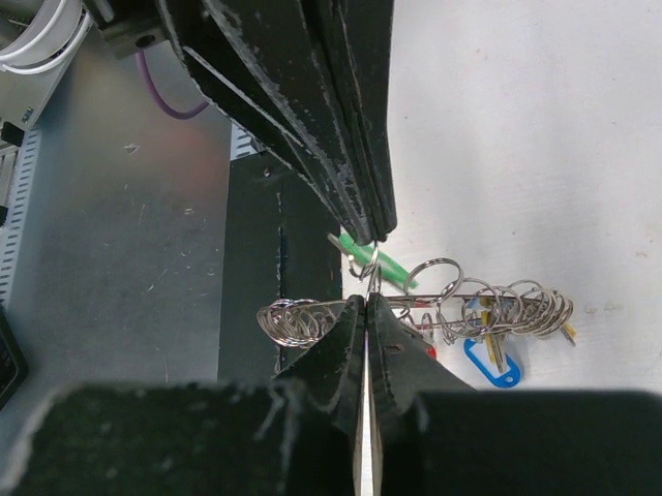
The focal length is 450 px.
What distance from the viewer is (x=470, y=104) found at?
1.231 ft

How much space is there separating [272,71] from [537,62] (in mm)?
339

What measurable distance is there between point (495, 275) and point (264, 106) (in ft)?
0.831

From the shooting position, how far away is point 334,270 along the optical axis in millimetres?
391

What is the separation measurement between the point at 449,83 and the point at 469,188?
4.13 inches

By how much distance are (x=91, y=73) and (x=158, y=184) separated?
0.248 metres

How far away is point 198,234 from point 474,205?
11.08 inches

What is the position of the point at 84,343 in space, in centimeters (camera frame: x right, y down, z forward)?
(-26.7, 10.4, 50.8)

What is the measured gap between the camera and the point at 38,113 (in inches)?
25.17

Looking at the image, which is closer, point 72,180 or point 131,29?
point 131,29

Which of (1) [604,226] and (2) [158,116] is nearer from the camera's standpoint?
(1) [604,226]

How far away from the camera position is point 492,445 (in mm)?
29

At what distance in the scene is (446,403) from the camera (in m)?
0.032

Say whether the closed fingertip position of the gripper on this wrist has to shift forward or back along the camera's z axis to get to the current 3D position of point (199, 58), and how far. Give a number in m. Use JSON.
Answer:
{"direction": "back", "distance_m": 0.022}

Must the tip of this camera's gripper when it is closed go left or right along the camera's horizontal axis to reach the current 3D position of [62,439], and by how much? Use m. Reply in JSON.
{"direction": "left", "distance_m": 0.031}

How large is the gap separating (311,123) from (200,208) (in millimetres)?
396

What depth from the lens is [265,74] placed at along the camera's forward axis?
98mm

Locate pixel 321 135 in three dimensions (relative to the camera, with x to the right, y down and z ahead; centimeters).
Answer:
(-0.2, -2.8, 11.4)

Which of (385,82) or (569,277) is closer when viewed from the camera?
(385,82)

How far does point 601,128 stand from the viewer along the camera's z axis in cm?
32.0

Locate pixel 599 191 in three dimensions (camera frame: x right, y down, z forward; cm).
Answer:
(19.6, -4.1, 30.9)

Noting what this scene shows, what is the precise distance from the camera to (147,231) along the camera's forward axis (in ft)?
1.675

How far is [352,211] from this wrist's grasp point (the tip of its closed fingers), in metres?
0.034

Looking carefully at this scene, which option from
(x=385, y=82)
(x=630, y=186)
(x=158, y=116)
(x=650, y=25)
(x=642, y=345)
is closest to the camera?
(x=385, y=82)

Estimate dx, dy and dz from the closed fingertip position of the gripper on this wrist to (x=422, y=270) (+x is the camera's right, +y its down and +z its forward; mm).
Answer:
(61, -1, 202)

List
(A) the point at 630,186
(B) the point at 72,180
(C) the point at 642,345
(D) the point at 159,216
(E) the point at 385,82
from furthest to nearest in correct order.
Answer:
(B) the point at 72,180, (D) the point at 159,216, (A) the point at 630,186, (C) the point at 642,345, (E) the point at 385,82

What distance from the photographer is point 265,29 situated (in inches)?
3.65
